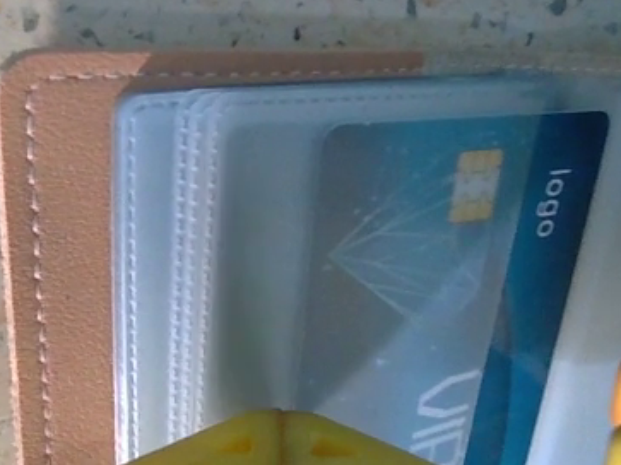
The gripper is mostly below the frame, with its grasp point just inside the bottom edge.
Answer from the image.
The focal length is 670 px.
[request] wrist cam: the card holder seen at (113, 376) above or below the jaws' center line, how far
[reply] Up 13 millimeters.
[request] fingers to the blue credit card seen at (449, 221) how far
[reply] About 40 millimeters.
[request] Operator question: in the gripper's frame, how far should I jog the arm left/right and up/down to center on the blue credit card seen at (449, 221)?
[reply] Right 24 millimeters, then up 26 millimeters.
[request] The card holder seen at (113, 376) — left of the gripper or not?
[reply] Yep.
